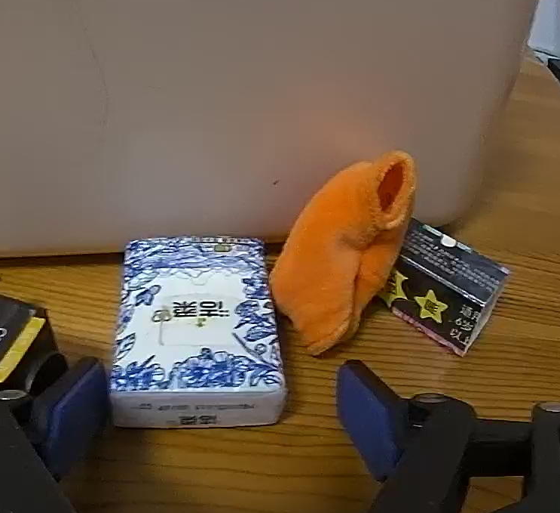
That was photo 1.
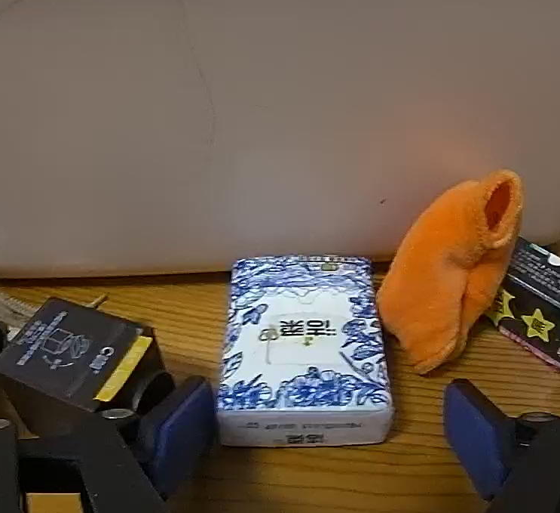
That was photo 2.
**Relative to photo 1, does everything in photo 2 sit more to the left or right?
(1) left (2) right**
(2) right

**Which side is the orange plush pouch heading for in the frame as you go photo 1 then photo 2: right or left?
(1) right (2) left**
(1) right

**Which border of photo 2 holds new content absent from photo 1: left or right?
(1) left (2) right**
(1) left

